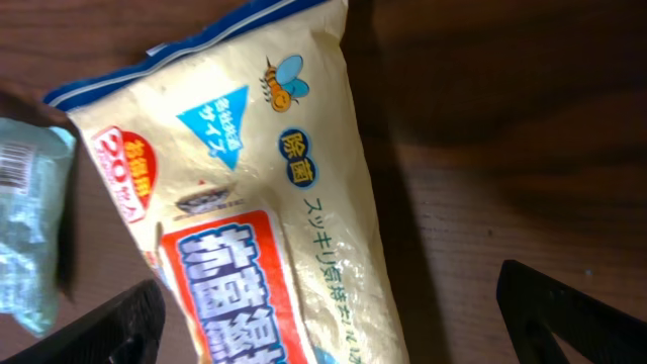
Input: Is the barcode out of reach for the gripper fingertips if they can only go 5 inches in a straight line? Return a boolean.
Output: true
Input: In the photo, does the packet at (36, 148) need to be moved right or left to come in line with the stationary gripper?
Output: right
